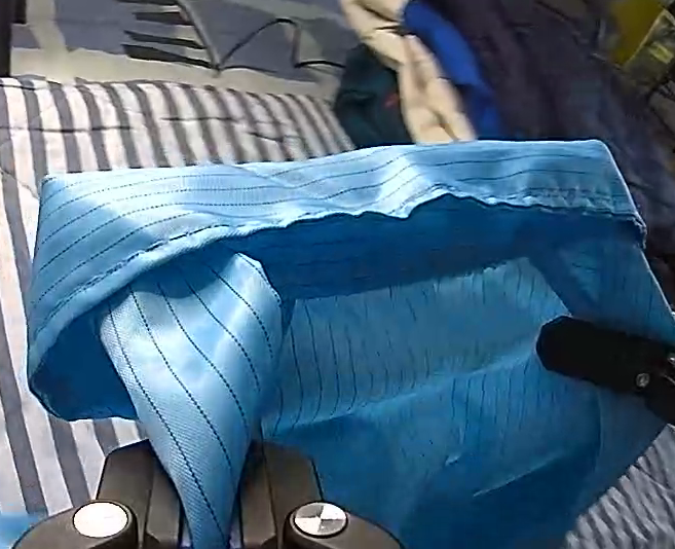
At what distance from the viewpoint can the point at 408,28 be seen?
479 millimetres

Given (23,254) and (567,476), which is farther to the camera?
(23,254)

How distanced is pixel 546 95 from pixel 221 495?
0.399 meters

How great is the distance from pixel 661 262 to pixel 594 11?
5.905ft

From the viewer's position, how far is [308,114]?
52.7cm

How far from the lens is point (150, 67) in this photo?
472 millimetres

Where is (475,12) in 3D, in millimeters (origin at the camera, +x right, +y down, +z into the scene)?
(107, -186, 429)

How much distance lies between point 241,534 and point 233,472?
0.47 inches

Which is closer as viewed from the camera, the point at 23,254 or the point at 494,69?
the point at 23,254

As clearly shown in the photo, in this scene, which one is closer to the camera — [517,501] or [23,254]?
[517,501]

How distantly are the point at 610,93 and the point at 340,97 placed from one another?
0.814 ft

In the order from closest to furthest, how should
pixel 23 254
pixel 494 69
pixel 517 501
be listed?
pixel 517 501, pixel 23 254, pixel 494 69

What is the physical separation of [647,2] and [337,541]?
245.5 centimetres

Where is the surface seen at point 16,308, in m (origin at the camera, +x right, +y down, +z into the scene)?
(-0.157, 0.019, 0.284)

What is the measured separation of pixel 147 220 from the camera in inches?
4.25

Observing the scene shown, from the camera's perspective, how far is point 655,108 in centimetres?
296.8

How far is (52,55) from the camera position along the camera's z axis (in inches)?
16.62

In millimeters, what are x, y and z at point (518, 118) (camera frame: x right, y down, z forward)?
(126, -102, 412)

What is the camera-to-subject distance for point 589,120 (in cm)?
42.0

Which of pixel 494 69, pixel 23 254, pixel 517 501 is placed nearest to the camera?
pixel 517 501

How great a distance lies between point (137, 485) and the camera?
8.5cm

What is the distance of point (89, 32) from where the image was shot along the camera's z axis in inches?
18.17
